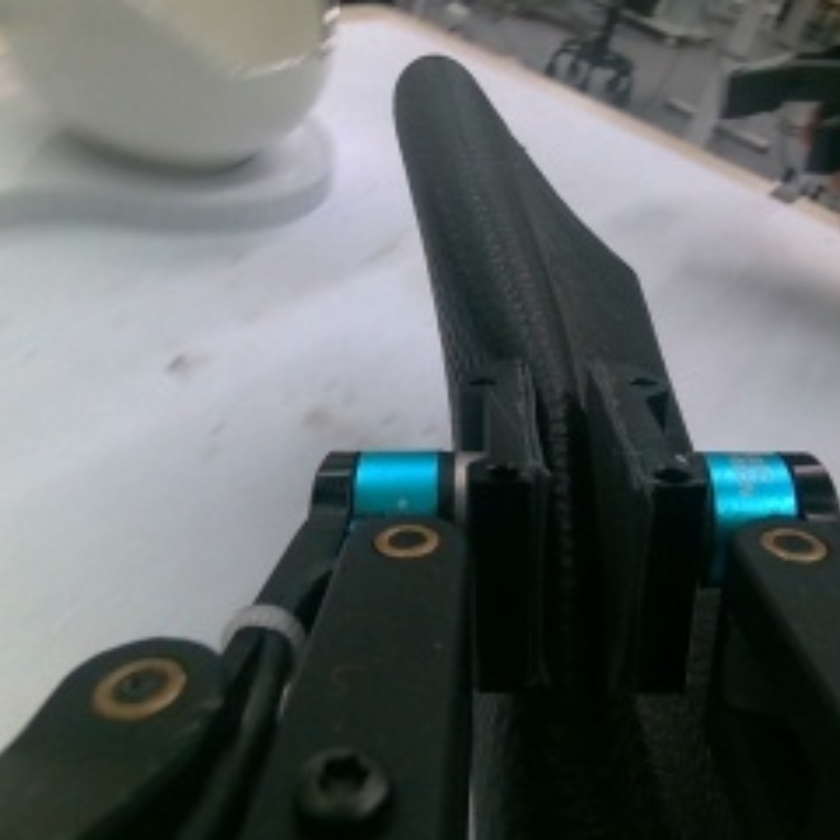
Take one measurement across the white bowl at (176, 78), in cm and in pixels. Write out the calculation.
Actual size ≈ 11.3 cm
Opposite edges: (29, 84), (320, 84)
Apparent size = 320 − 29 = 291 px
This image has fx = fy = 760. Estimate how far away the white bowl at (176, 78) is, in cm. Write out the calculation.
Depth = focal length × actual size ÷ apparent size = 760 × 11.3 ÷ 291 = 29.5 cm
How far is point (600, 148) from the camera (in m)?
0.590
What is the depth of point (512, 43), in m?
3.447
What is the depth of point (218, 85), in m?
0.297
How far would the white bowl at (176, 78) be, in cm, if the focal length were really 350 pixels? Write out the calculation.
Depth = focal length × actual size ÷ apparent size = 350 × 11.3 ÷ 291 = 13.6 cm
